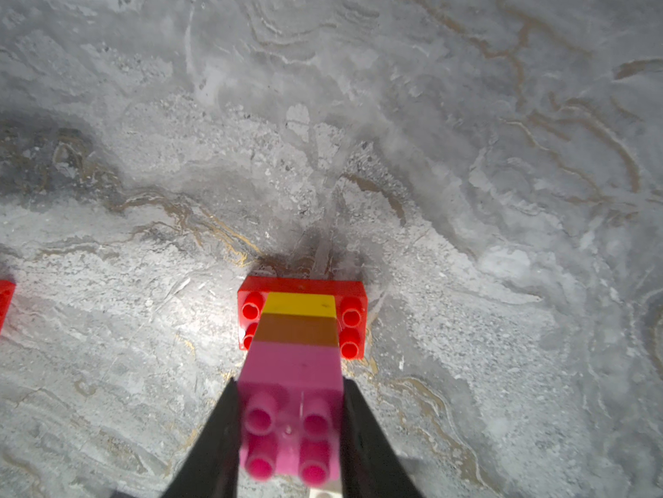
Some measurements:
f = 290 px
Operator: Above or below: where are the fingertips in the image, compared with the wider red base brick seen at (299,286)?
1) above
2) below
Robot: 2
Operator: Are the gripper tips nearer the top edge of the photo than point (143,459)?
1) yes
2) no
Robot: 1
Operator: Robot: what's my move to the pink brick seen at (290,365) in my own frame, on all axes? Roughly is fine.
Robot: Left 0 cm, then up 1 cm, then forward 0 cm.
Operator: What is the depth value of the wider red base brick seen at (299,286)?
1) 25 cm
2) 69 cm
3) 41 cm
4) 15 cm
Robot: 4
